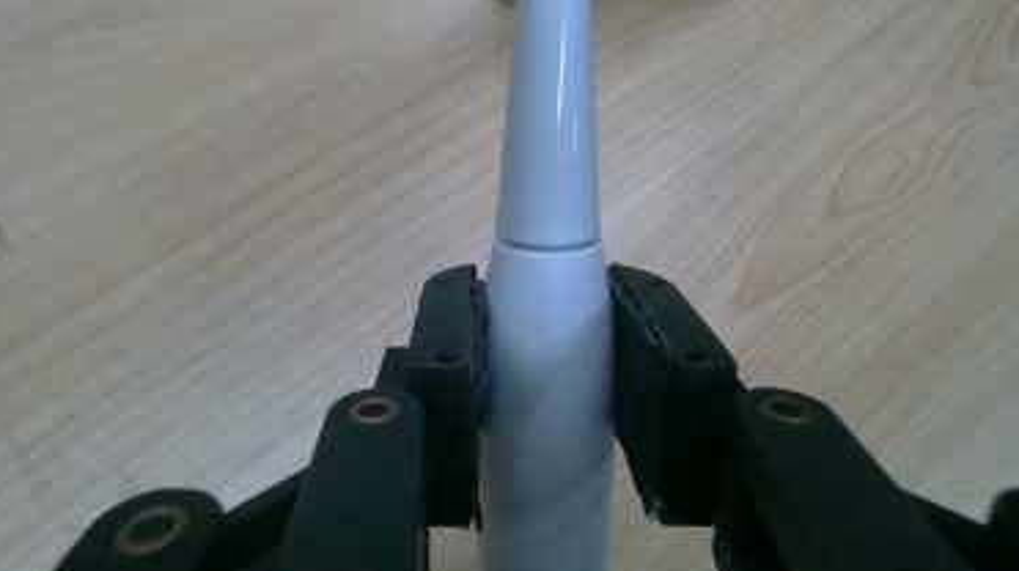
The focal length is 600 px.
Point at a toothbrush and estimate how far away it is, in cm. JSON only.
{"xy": [547, 443], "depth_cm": 9.4}
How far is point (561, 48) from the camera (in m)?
0.086
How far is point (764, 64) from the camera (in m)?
0.241
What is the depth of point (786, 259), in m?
0.210
